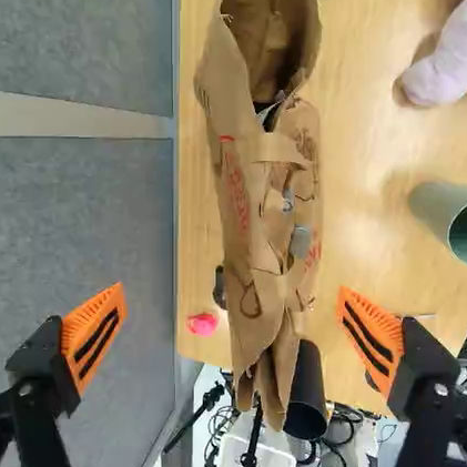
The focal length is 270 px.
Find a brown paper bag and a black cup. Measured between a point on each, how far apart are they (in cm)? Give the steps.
Brown paper bag: at (261, 47), depth: about 25.0 cm
Black cup: at (305, 423), depth: about 48.7 cm
Offset in the image plane: about 53.9 cm
Depth offset = 48.7 - 25.0 = 23.7 cm
Straight-line distance = sqrt(offset in the image plane^2 + depth offset^2) = sqrt(53.9^2 + 23.7^2) = 58.9 cm
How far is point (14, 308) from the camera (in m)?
0.30
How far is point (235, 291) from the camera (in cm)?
37.9
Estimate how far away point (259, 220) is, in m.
0.21
